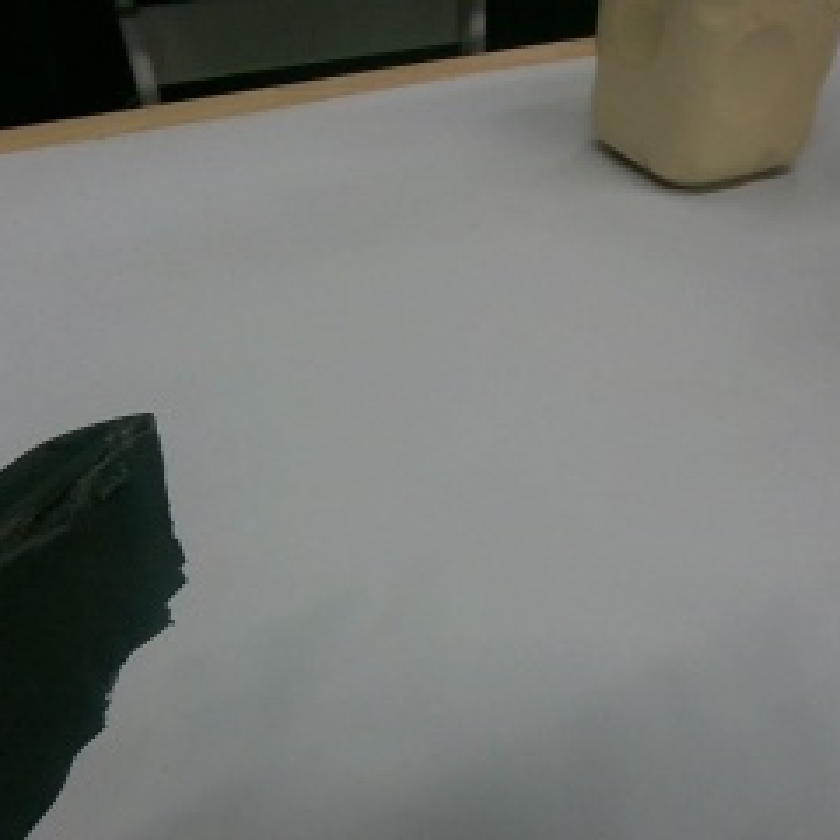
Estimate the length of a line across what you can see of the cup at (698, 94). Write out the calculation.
Real span ≈ 9.7 cm
Edge pixels: (593, 94), (817, 94)
Span in the image = 817 − 593 = 224 px
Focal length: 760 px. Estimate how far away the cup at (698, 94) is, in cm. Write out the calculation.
Distance from the camera = focal length × real span / span in the image = 760 × 9.7 / 224 = 32.9 cm
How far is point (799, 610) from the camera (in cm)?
17.4
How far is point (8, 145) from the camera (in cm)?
42.0
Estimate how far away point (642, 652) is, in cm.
16.6
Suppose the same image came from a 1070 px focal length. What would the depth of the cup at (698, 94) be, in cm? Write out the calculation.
Distance from the camera = focal length × real span / span in the image = 1070 × 9.7 / 224 = 46.3 cm
